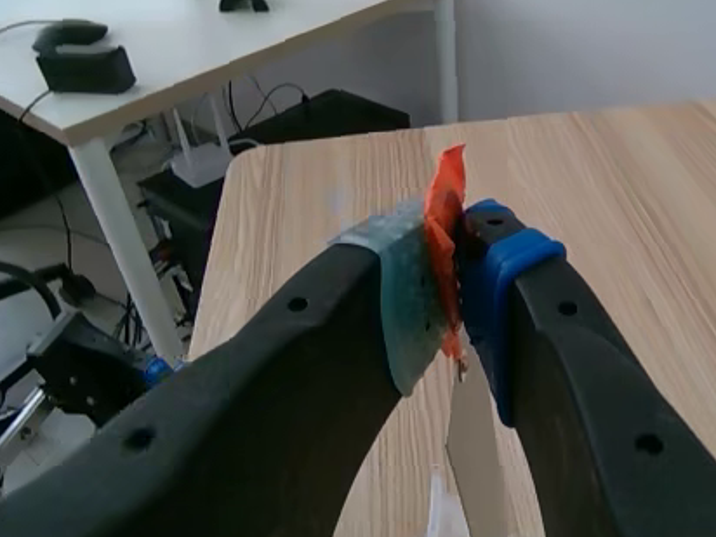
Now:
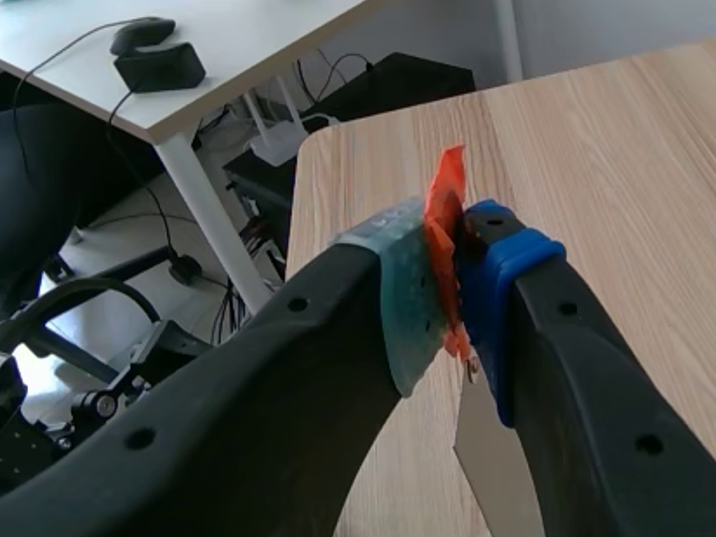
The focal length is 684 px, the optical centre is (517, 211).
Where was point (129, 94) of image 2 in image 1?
[47, 93]
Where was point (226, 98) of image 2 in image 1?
[154, 109]
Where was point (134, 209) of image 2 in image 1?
[33, 219]
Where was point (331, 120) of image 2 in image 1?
[260, 146]
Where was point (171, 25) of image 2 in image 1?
[102, 29]
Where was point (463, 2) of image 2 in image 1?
[407, 46]
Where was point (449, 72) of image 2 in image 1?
[385, 113]
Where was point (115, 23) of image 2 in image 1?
[41, 21]
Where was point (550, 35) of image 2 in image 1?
[489, 88]
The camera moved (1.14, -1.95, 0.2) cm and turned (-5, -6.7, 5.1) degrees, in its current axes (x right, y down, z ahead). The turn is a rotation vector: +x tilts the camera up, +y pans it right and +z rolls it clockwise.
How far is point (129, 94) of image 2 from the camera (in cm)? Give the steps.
In image 1: (47, 93)
Lens distortion: too large to triangulate
Depth by eye ≈ 84.0 cm
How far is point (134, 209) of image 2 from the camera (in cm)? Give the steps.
In image 1: (33, 219)
Lens distortion: too large to triangulate
Depth by eye ≈ 192.8 cm
